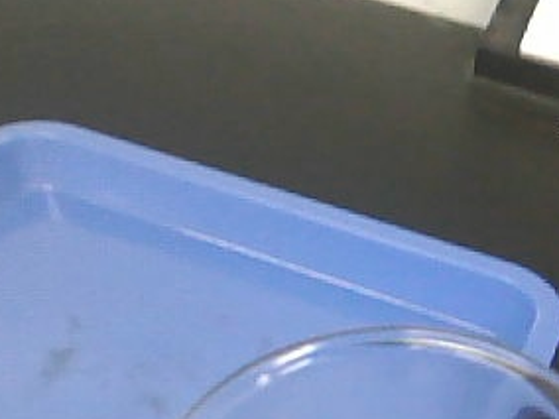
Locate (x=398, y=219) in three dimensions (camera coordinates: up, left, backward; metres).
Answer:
(-0.005, -0.067, -0.545)

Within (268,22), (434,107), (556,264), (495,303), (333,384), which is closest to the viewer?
(333,384)

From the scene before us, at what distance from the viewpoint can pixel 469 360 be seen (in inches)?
4.40

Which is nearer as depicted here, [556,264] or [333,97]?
[556,264]

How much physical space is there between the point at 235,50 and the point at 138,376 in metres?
0.346

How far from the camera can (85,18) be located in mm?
755

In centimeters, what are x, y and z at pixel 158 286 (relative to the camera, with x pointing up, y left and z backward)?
(-3.8, 5.8, -48.5)

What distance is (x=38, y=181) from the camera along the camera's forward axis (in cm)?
54.8

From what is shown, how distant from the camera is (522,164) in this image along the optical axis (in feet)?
1.980

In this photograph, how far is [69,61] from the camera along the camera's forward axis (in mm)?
694

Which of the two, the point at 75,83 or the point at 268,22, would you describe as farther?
the point at 268,22

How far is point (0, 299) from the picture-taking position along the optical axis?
0.475 metres

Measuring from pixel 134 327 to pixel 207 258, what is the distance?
0.060 meters

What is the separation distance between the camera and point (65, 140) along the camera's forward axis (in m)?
0.541

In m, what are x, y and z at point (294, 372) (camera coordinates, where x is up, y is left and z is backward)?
(-0.019, -0.002, -0.112)

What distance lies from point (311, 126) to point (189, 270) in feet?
0.571

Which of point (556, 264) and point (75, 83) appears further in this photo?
point (75, 83)

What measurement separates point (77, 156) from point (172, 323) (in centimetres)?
12.6

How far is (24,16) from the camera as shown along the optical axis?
2.465 ft

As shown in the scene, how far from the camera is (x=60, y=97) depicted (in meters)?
0.652

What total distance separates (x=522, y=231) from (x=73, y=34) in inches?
14.46

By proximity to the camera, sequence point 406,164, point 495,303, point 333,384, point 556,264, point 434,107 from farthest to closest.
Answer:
point 434,107, point 406,164, point 556,264, point 495,303, point 333,384

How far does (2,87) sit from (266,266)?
25.6 centimetres
